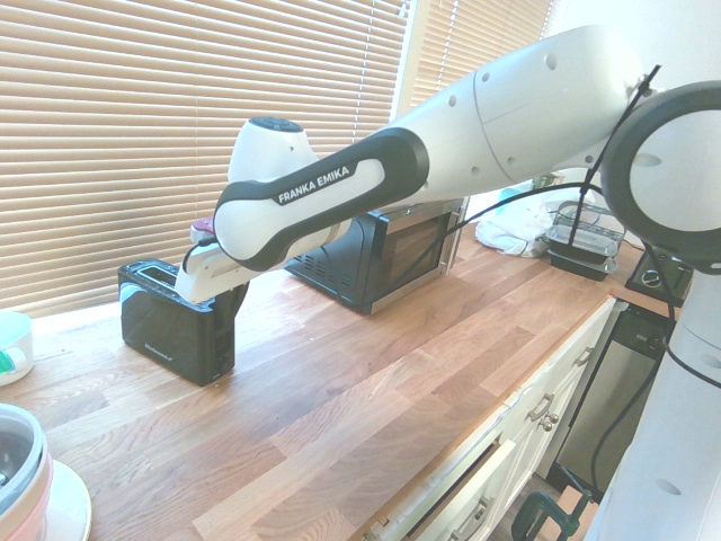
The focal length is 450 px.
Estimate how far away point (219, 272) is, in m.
0.626
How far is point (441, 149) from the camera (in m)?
0.389
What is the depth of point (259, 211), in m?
0.456
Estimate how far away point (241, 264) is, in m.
0.493
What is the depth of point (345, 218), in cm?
42.7
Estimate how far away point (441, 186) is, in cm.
40.5
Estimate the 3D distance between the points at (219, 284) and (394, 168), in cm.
35.5
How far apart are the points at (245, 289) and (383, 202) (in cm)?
38.0
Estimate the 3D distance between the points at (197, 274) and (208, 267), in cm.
1.7
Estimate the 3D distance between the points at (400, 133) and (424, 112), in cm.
3.1
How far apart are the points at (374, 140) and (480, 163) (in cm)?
9.4
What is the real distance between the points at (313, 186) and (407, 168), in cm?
9.2
